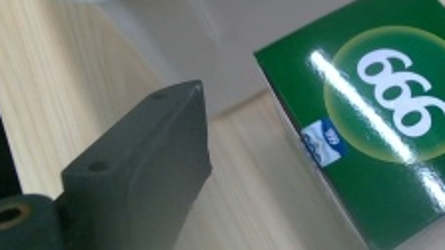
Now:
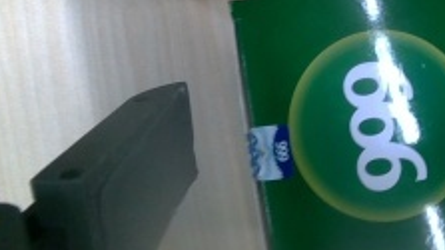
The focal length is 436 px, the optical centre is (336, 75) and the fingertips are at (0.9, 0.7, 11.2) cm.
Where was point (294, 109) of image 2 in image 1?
[328, 102]
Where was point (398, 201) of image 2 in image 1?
[438, 137]
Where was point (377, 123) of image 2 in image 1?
[395, 89]
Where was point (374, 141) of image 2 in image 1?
[399, 102]
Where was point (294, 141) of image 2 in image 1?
[338, 125]
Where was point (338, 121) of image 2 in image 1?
[365, 97]
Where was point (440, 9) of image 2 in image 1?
[405, 5]
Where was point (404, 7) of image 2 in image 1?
[381, 10]
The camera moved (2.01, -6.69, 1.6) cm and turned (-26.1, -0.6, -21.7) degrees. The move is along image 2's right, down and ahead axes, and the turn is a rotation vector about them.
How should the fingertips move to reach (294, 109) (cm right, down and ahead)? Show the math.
Same point in image 1: (328, 102)
Lens distortion: small
Without the rotation = (328, 102) rotated by (26.1, 0.6, 21.7) degrees = (362, -105)
Disparity in y = -105 - 109 = -214 px
Pixels from centre = -105 - 75 = -180 px
Depth = (focal length × move down - pixels from centre × move ahead) / disparity = (436 × (-6.69) - (-180) × 1.6) / (-214) = (-2916.84 - (-288)) / (-214) = -2628.84 / (-214) = 12.3 cm
Right of the camera = (x - centre x) × depth / focal length = (294 - 336) × 12.3 / 436 = -1.2 cm
Down from the camera = (y - centre y) × depth / focal length = (109 - 75) × 12.3 / 436 = 1.0 cm
Offset = (right, down, depth) - fingertips = (-1.2, 1.0, 12.3) - (0.9, 0.7, 11.2) = (-2.1, 0.3, 1.1) cm
Would closing now pinch that exact spot? maybe
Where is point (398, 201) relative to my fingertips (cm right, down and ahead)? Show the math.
Same point in image 1: (438, 137)
Lens distortion: small
Without the rotation = (438, 137) rotated by (26.1, 0.6, 21.7) degrees = (452, -26)
Disparity in y = -26 - 201 = -227 px
Pixels from centre = -26 - 75 = -101 px
Depth = (focal length × move down - pixels from centre × move ahead) / disparity = (436 × (-6.69) - (-101) × 1.6) / (-227) = (-2916.84 - (-161.6)) / (-227) = -2755.24 / (-227) = 12.1 cm
Right of the camera = (x - centre x) × depth / focal length = (398 - 336) × 12.1 / 436 = 1.7 cm
Down from the camera = (y - centre y) × depth / focal length = (201 - 75) × 12.1 / 436 = 3.5 cm
Offset = (right, down, depth) - fingertips = (1.7, 3.5, 12.1) - (0.9, 0.7, 11.2) = (0.8, 2.8, 0.9) cm
Would closing now pinch that exact spot? no
